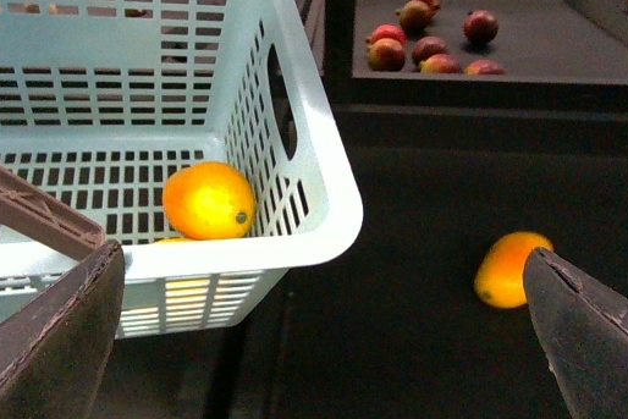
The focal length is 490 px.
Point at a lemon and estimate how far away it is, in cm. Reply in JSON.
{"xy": [208, 200], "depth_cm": 37.6}
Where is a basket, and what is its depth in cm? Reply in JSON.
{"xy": [105, 82], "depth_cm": 46.1}
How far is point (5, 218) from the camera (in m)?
0.175
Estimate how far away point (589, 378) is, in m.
0.081
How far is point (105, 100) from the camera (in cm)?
47.4
